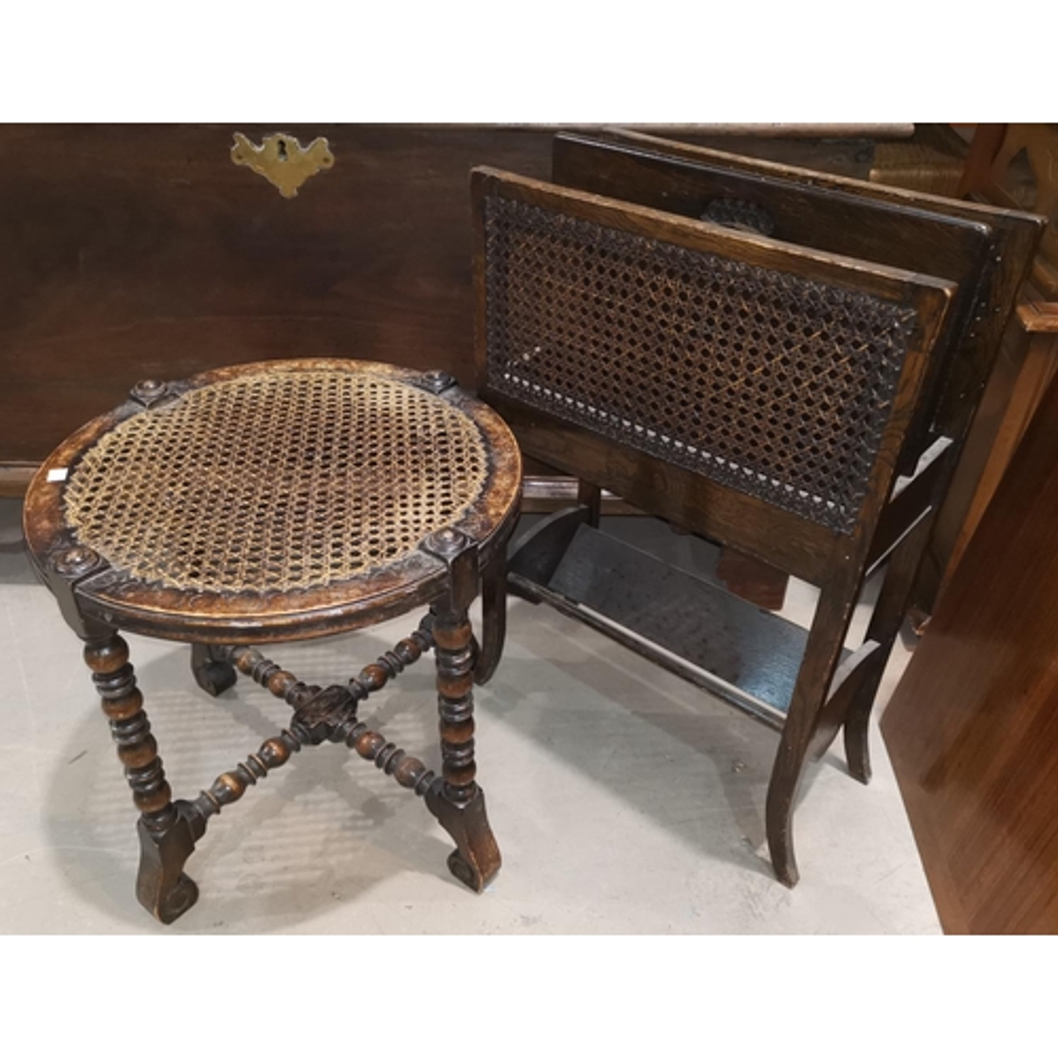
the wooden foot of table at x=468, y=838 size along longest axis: 0.4 ft
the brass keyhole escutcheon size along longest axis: 0.4 ft
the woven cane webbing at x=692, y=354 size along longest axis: 1.3 ft
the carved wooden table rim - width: 1.4 ft
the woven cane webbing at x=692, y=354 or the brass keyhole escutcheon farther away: the brass keyhole escutcheon
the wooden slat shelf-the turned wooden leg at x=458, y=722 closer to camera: the turned wooden leg
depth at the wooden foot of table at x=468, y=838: 4.8 ft
